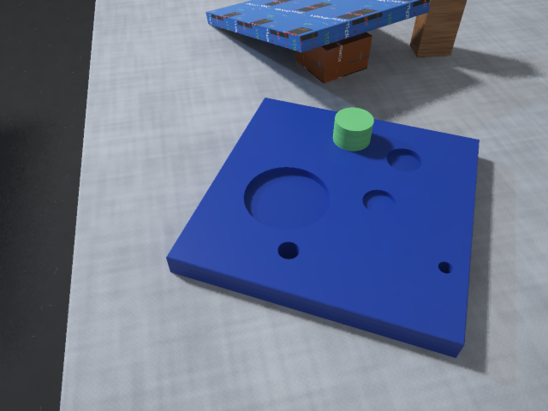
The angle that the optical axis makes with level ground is 47 deg.
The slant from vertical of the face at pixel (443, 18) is 0 deg.
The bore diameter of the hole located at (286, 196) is 5 cm.
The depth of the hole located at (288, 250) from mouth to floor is 1 cm.
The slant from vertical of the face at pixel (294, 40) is 1 deg.
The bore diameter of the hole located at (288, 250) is 1 cm.
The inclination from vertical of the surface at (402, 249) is 90 deg.
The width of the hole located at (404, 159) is 2 cm.
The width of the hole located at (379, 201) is 2 cm.
